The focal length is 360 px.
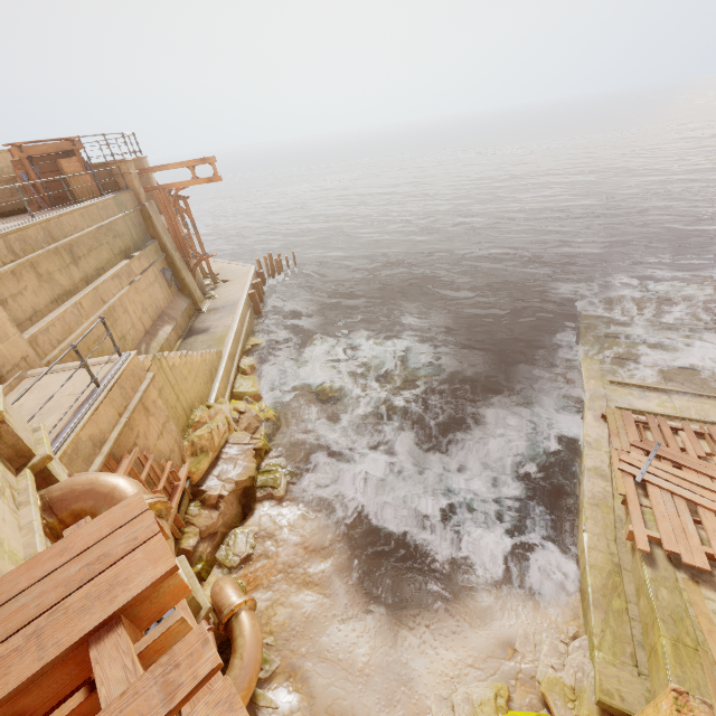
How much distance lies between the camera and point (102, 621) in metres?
1.46

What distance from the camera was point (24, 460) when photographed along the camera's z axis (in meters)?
3.94

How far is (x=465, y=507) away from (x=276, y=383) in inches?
369

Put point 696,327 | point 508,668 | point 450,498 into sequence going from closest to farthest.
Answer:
point 508,668 → point 450,498 → point 696,327

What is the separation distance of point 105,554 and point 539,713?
745 centimetres

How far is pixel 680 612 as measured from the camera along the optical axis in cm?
579

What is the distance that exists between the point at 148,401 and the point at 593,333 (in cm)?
1629

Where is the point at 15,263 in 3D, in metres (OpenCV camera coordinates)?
(-8.28, -2.28, 8.65)

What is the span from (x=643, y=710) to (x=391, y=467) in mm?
7109

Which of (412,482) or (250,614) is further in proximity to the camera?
(412,482)

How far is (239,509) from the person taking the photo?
946 centimetres

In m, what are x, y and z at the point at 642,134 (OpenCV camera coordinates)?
(59.85, -46.91, 75.25)

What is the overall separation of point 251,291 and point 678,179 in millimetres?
47499

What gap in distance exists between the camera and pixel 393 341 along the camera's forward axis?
17.3 m

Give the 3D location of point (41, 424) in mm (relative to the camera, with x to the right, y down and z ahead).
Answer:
(-4011, 845, 4543)

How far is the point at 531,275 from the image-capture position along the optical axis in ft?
74.7

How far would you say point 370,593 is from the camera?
8.04m

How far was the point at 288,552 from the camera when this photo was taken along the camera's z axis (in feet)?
28.3

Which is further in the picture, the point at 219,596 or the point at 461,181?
the point at 461,181

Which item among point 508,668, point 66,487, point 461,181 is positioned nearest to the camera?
point 66,487

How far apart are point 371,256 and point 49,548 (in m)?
30.1

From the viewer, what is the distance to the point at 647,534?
273 inches

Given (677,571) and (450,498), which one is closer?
(677,571)
